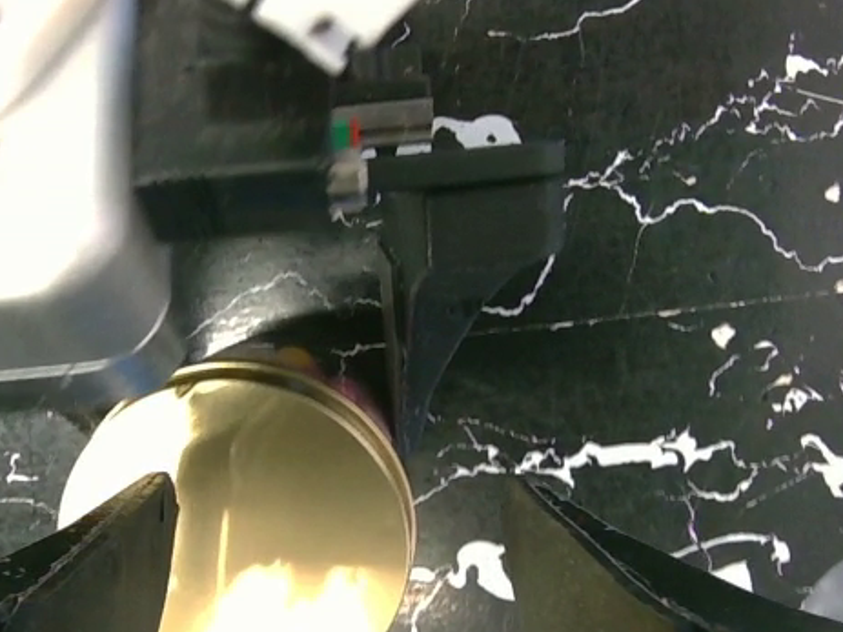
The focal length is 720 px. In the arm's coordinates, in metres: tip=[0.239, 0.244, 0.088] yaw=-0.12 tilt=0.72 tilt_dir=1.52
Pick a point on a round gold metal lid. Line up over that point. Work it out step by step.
Round gold metal lid: pixel (295, 518)
Where the gripper would land: (340, 478)
Offset right in the image ≈ -0.011 m
Offset up in the image ≈ -0.009 m
Image right, in the arm's axes = (cos(yaw), sin(yaw)) = (cos(-0.12), sin(-0.12)) = (0.993, -0.120)
Image up, in the arm's axes = (-sin(yaw), cos(yaw)) = (0.120, 0.993)
Move = offset right * image right + offset up * image up = -0.011 * (0.993, -0.120) + (-0.009) * (0.120, 0.993) = (-0.012, -0.008) m
Target = tip + move = (0.239, 0.244) + (-0.012, -0.008) = (0.227, 0.236) m
Distance to move = sqrt((-0.012)^2 + (-0.008)^2) = 0.014 m
Already lined up (within 0.02 m)? 0.014 < 0.02, so yes
